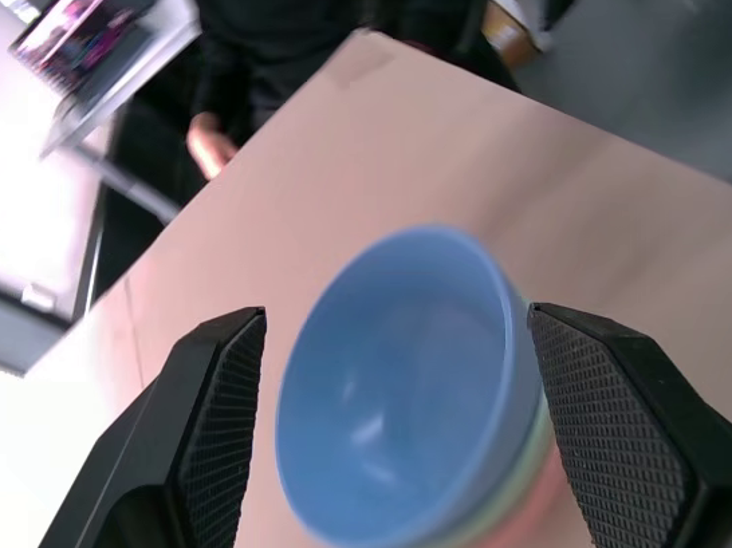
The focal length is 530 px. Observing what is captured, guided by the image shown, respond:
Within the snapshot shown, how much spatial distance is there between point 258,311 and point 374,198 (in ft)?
1.05

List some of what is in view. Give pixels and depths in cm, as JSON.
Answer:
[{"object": "person", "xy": [311, 14], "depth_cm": 87.0}]

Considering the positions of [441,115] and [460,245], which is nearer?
[460,245]

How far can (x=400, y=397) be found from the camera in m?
0.27

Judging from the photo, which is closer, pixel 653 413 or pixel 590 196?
pixel 653 413

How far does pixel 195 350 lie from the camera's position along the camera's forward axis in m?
0.08

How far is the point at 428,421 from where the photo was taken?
261 mm

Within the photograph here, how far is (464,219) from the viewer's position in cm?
34.1

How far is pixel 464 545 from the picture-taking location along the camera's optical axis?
21.6 centimetres

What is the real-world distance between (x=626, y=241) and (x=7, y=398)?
0.71m

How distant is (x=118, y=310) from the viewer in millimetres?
593

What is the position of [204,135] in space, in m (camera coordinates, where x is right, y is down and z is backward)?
(-0.292, -0.251, -0.949)

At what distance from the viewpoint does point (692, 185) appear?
0.863 ft

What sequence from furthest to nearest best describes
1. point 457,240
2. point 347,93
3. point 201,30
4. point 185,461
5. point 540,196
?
point 201,30 > point 347,93 > point 540,196 > point 457,240 > point 185,461

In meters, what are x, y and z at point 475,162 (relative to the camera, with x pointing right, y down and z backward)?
(0.074, -0.076, -0.362)

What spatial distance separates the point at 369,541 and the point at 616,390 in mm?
137

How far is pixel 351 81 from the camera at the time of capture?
1.760ft
